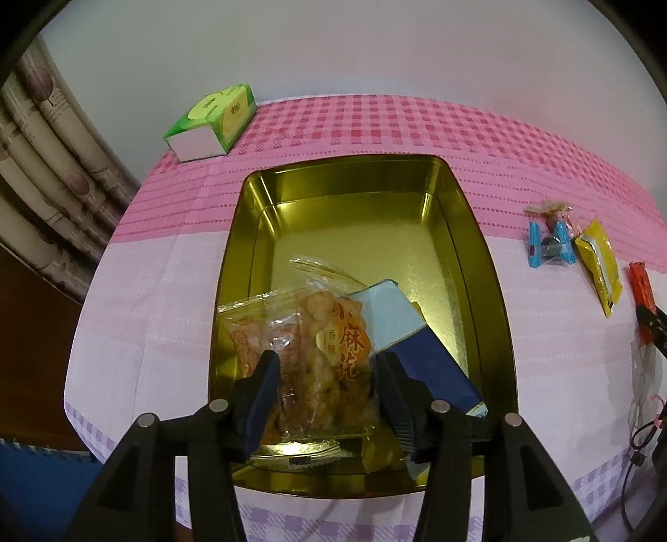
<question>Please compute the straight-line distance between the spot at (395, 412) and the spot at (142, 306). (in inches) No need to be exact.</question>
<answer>10</answer>
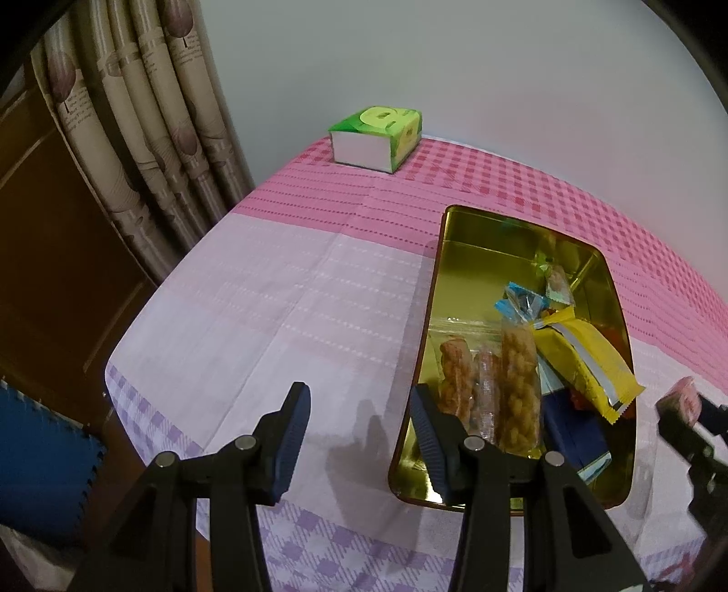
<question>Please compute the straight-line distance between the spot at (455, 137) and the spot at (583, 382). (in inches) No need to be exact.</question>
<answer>18</answer>
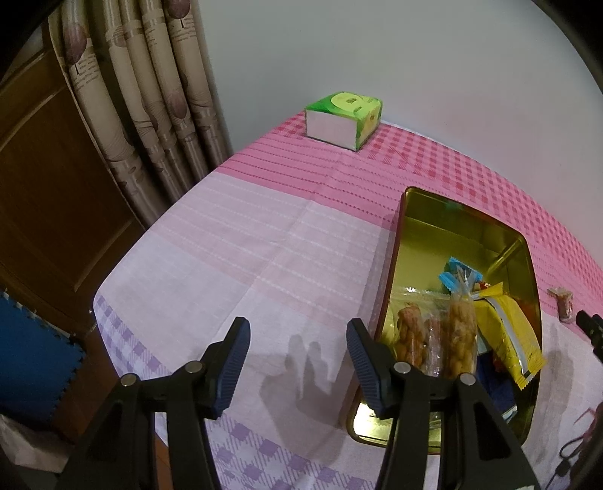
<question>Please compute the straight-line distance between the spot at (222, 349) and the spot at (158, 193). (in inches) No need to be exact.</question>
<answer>29</answer>
